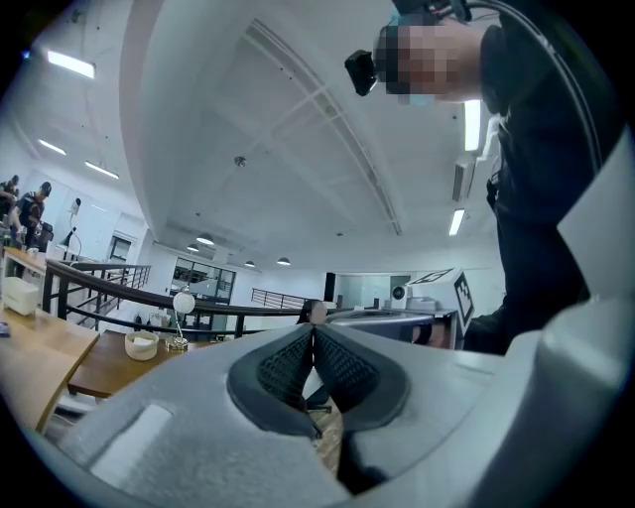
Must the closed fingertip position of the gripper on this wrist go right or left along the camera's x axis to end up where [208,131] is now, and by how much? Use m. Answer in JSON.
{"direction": "left", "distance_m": 1.995}

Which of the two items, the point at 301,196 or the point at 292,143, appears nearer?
the point at 292,143

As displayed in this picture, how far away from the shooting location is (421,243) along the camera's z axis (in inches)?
178.06

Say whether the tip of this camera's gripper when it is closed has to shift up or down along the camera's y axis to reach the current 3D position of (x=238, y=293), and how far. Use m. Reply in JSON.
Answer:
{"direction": "down", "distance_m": 2.190}

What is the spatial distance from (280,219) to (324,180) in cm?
243.2

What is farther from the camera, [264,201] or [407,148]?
[264,201]

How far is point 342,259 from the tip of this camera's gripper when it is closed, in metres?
5.986

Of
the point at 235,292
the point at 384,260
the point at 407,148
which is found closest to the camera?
the point at 407,148

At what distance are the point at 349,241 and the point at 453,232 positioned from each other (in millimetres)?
3624

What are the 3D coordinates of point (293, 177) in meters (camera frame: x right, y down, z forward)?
(-0.526, -1.717, 3.179)

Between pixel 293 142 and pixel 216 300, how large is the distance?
27.020ft

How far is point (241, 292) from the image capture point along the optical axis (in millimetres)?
7714

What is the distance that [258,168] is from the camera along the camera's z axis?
9.654 ft

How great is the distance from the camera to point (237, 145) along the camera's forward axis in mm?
2350

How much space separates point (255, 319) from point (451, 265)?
32.392 ft

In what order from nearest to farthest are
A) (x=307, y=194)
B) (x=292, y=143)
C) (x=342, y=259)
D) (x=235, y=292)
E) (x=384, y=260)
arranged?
1. (x=292, y=143)
2. (x=307, y=194)
3. (x=384, y=260)
4. (x=342, y=259)
5. (x=235, y=292)

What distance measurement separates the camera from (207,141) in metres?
2.176

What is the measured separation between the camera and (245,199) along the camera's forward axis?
4100 millimetres

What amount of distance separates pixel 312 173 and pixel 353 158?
1.045m

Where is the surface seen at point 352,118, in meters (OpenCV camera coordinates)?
(0.513, -1.901, 1.679)

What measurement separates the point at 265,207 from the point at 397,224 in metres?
4.126

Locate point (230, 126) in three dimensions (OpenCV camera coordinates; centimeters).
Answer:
(-149.4, -220.7, 195.0)

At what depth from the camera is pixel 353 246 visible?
580.2 cm

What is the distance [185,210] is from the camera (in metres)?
4.615

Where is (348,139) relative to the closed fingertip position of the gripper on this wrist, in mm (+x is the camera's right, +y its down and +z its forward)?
(502, -1844, 1908)

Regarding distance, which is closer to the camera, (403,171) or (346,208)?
(403,171)

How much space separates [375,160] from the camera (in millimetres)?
2282
